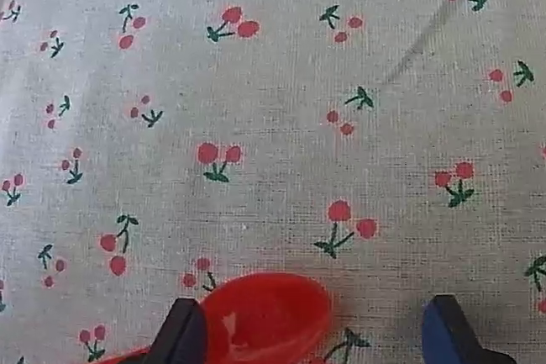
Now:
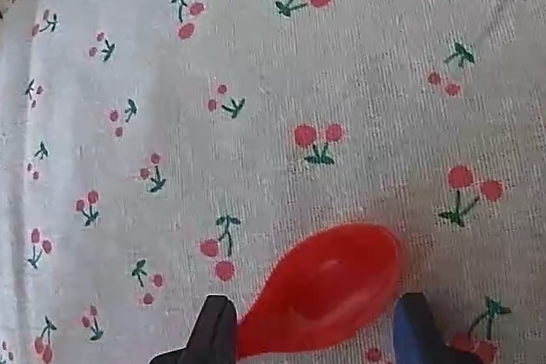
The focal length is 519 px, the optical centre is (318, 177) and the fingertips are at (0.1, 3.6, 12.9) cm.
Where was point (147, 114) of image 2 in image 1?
[77, 112]
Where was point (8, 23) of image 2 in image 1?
out of view
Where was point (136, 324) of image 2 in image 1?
[35, 304]
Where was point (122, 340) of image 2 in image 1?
[21, 316]
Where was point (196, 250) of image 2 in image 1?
[97, 242]
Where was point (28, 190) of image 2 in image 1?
out of view
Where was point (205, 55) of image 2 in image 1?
[137, 67]
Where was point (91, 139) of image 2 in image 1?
[27, 126]
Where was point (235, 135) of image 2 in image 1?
[148, 143]
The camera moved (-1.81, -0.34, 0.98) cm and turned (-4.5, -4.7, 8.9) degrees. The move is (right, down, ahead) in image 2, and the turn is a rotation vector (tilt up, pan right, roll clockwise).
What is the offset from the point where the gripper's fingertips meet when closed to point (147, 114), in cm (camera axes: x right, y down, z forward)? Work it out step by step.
Same point in image 1: (77, 112)
Lens distortion: too large to triangulate
Estimated depth ~ 16.0 cm
Right of the camera ~ -5.5 cm
Down from the camera ~ -2.0 cm
From the fingertips = (right, down, depth) - fingertips = (-5.5, -2.0, 16.0) - (0.1, 3.6, 12.9) = (-5.6, -5.6, 3.1) cm
Would the fingertips close on that exact spot? no
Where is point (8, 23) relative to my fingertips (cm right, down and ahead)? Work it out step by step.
Same point in image 1: out of view, so can't triangulate
Estimated depth ~ 19.5 cm
Right of the camera ~ -13.9 cm
Down from the camera ~ -6.9 cm
From the fingertips = (right, down, depth) - fingertips = (-13.9, -6.9, 19.5) - (0.1, 3.6, 12.9) = (-14.0, -10.5, 6.6) cm
Would the fingertips close on that exact spot? no
